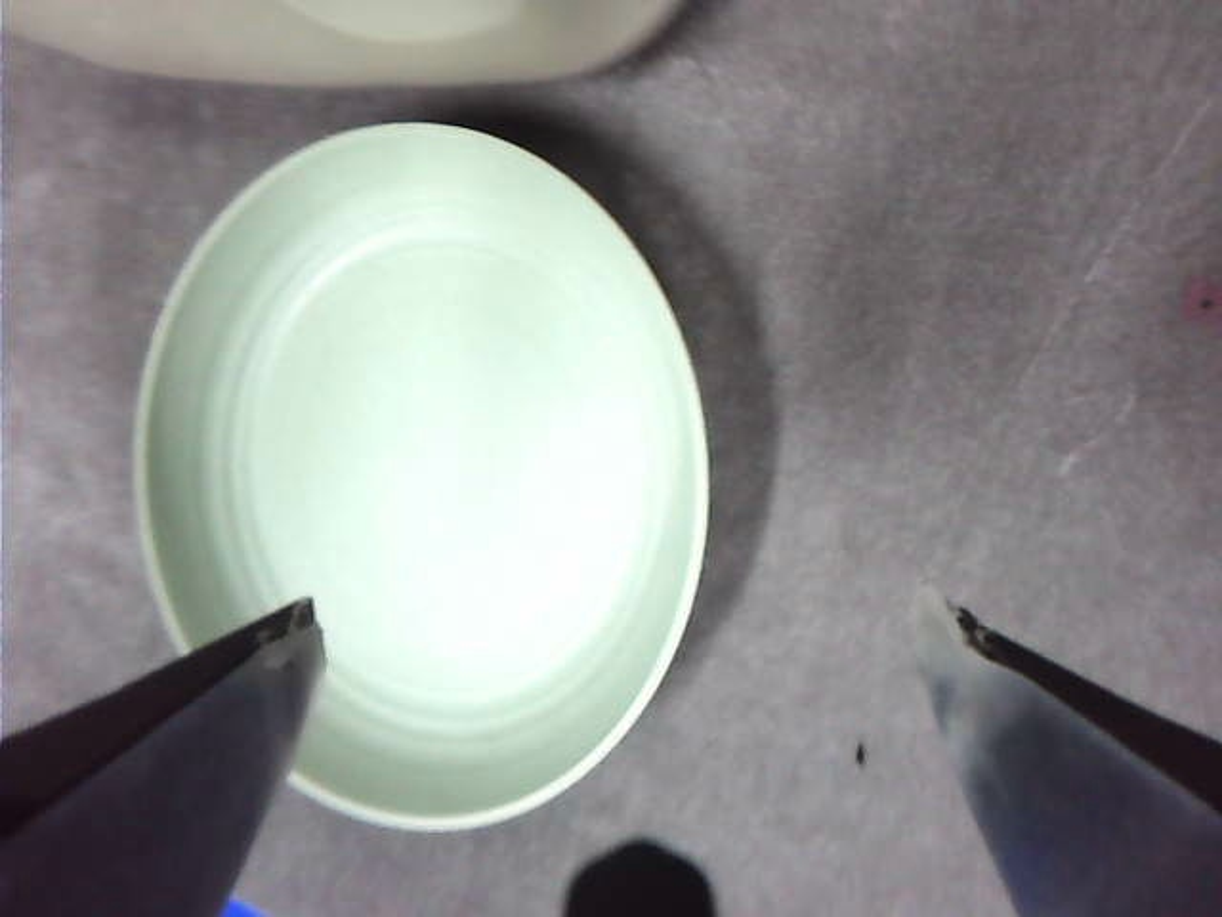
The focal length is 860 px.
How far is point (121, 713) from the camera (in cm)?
9.1
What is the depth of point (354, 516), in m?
0.277
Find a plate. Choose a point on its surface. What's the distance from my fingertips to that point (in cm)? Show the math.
Where the fingertips would meet: at (625, 621), depth: about 13.4 cm
Plate: at (411, 470), depth: about 26.7 cm
Ahead = object depth - fingertip depth = 26.7 - 13.4 = 13.3 cm
Right of the fingertips: about -6.7 cm
Down from the fingertips: about -2.1 cm
Distance = sqrt(ahead^2 + right^2 + down^2) = sqrt(13.3^2 + (-6.7)^2 + (-2.1)^2) = 15.0 cm
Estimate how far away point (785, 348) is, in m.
0.225
